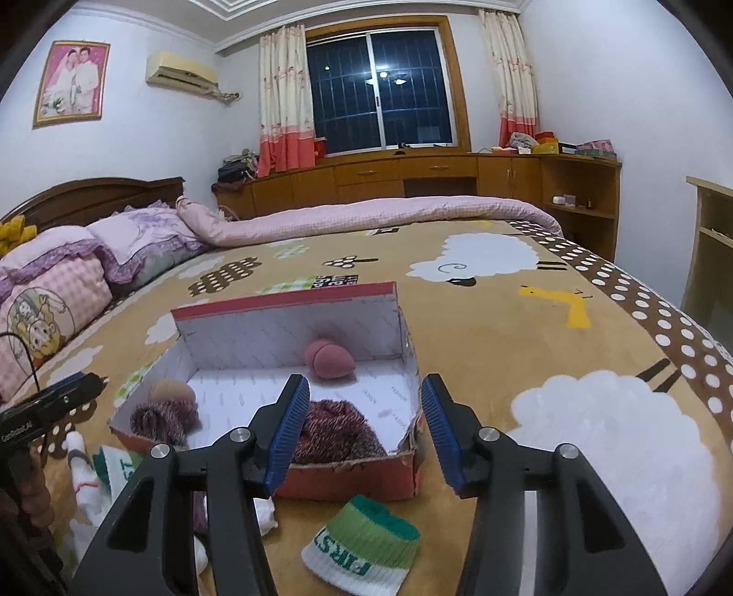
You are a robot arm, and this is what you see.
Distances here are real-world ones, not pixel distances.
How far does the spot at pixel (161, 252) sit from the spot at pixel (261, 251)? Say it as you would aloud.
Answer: Eighteen inches
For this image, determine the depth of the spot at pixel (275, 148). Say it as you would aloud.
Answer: Eighty-four inches
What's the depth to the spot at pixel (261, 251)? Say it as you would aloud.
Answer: Thirty-five inches
